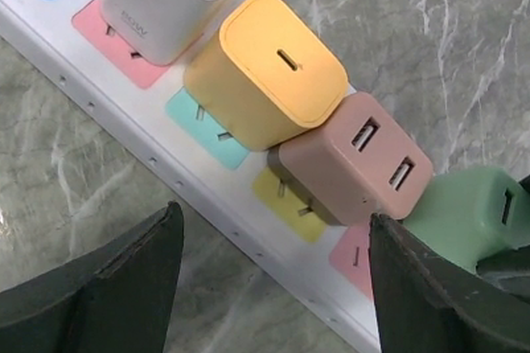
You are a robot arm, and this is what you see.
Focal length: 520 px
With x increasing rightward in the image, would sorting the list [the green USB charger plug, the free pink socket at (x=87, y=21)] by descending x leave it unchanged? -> yes
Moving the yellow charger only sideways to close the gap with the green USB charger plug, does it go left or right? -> right
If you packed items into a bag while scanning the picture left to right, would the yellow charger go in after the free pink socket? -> yes
